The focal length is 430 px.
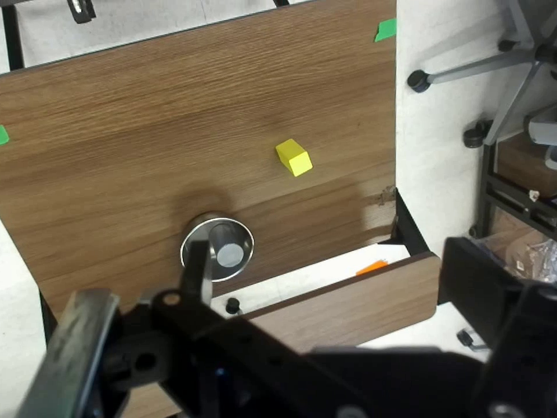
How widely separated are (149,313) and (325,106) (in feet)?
1.995

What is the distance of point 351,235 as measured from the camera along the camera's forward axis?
832mm

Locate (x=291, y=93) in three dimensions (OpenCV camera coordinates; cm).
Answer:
(1.9, -17.4, 64.6)

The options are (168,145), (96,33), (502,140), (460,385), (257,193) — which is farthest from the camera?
(502,140)

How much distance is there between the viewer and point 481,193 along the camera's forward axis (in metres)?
1.956

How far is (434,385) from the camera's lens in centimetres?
8.8

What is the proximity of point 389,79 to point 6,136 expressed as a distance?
56.5 cm

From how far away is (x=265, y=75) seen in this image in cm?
61.9

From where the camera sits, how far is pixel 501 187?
1822mm

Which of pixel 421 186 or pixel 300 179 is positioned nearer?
pixel 300 179

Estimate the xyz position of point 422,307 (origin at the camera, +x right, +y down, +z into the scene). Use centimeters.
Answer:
(30.4, 21.0, 92.2)

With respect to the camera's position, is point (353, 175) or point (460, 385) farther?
point (353, 175)

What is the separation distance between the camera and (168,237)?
687 millimetres

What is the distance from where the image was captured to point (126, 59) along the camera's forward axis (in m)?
0.541

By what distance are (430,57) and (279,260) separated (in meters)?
1.127

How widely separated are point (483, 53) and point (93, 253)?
156.6 cm

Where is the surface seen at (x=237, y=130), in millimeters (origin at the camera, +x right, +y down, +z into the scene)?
(-63, -119, 643)

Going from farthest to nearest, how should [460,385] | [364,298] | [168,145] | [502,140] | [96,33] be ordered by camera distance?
1. [502,140]
2. [96,33]
3. [364,298]
4. [168,145]
5. [460,385]

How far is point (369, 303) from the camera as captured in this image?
86.2 cm

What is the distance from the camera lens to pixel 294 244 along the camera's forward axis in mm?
792

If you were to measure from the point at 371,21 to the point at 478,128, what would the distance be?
1.327 meters

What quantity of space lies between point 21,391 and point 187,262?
1.873m

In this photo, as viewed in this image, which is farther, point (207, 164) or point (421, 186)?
point (421, 186)
